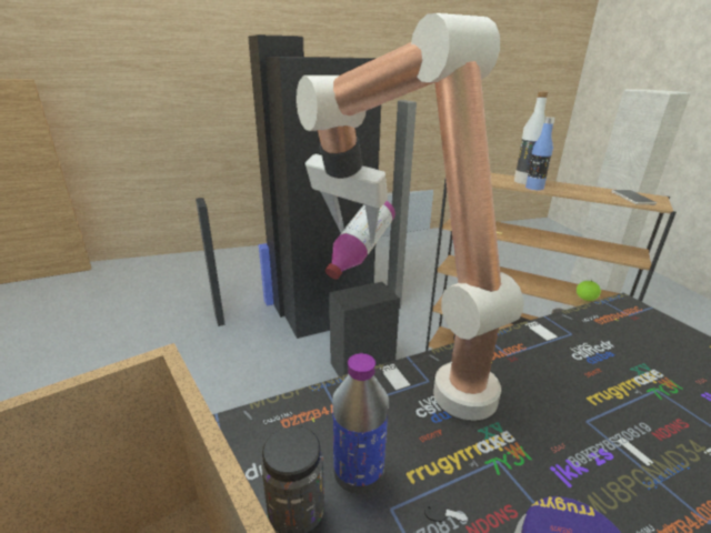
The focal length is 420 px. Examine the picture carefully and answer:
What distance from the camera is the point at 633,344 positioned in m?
0.787

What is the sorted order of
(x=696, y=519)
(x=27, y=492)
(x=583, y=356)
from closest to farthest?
1. (x=27, y=492)
2. (x=696, y=519)
3. (x=583, y=356)

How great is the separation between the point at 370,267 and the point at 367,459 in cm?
175.8

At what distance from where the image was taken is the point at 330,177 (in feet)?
2.411

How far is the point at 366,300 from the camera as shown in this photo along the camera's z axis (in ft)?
5.932

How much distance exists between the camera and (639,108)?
5.899 feet

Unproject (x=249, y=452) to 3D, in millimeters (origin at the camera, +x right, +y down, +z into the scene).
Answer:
(-143, 252, 562)

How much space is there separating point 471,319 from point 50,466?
1.554 ft

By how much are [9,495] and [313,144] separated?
1631mm

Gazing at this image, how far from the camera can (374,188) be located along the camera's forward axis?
2.280 feet

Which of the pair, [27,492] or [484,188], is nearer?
[27,492]

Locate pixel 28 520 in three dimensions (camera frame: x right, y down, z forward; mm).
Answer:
(-303, 235, 384)

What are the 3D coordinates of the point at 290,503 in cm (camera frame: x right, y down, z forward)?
(-6.8, 24.7, 43.4)

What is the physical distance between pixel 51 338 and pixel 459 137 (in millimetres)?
2485

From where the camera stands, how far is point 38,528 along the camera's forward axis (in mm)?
393

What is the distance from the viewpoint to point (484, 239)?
0.536 meters

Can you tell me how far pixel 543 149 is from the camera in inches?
53.20

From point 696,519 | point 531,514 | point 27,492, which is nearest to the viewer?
point 531,514

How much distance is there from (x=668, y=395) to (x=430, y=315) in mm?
1142

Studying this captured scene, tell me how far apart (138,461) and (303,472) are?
0.173 m

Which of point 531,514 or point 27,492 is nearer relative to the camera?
point 531,514

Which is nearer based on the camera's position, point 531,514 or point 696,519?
point 531,514

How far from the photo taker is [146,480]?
44.5 centimetres
